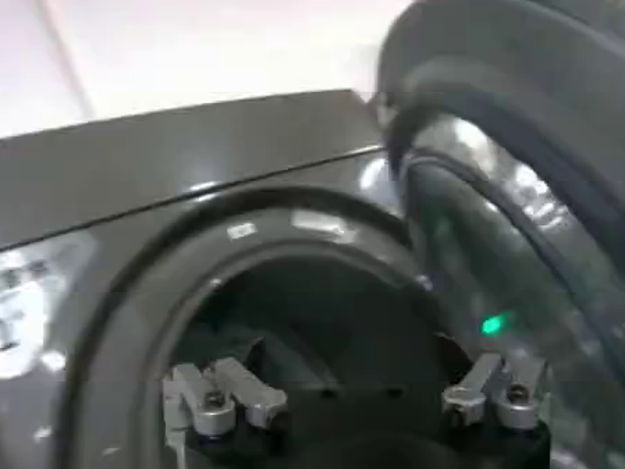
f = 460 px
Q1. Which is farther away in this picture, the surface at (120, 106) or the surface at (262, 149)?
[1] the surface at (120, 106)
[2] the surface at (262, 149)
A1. [1] the surface at (120, 106)

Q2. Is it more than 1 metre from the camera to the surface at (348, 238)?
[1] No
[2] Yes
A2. [1] No

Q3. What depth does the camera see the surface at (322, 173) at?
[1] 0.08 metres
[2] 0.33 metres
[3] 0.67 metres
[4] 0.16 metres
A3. [3] 0.67 metres

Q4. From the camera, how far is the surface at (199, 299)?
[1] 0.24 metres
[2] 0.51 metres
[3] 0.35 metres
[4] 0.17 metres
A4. [2] 0.51 metres

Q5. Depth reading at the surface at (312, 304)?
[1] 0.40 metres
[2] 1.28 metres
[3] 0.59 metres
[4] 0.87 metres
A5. [3] 0.59 metres

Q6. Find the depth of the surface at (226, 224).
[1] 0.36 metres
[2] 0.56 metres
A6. [2] 0.56 metres

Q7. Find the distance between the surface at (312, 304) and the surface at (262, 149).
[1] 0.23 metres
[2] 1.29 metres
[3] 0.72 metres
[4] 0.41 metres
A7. [1] 0.23 metres

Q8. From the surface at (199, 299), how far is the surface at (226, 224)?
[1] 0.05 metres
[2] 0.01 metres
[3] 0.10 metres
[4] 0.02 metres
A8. [3] 0.10 metres

